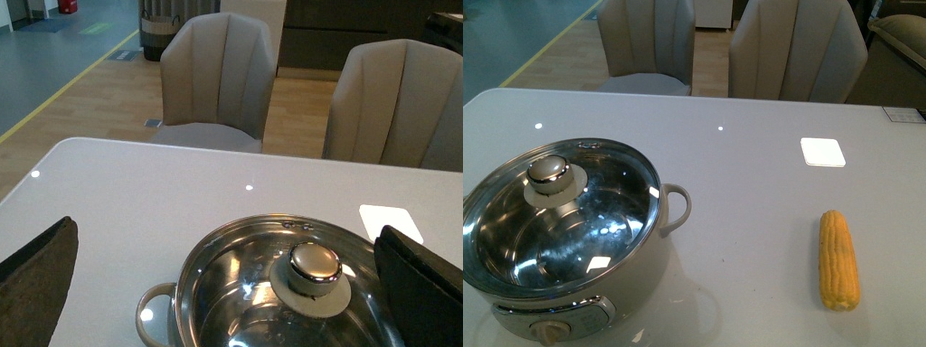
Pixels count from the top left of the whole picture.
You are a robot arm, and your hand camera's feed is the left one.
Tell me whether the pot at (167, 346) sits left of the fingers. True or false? True
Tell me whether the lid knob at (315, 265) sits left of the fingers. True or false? False
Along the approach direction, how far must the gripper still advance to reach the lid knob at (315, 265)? 0.139 m
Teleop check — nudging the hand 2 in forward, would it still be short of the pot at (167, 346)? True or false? True
